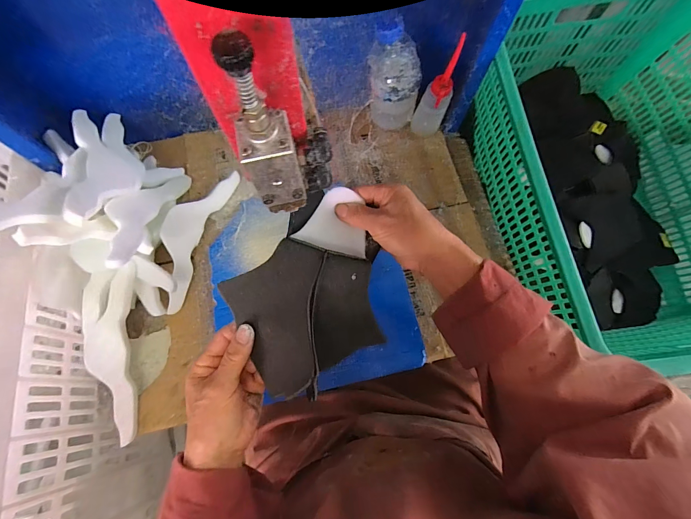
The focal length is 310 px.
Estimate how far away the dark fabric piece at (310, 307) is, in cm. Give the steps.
Edge pixels: (308, 196), (377, 344)
Actual size: about 16.5 cm
Size in pixels = sqrt((377 - 308)^2 + (344 - 196)^2) = 163 px
Distance = focal length * actual size / size in pixels = 310 * 16.5 / 163 = 31.4 cm
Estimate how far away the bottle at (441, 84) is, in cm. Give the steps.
Edge pixels: (465, 32), (419, 135)
Actual size: about 18.5 cm
Size in pixels = sqrt((465 - 419)^2 + (135 - 32)^2) = 113 px
Distance = focal length * actual size / size in pixels = 310 * 18.5 / 113 = 50.8 cm
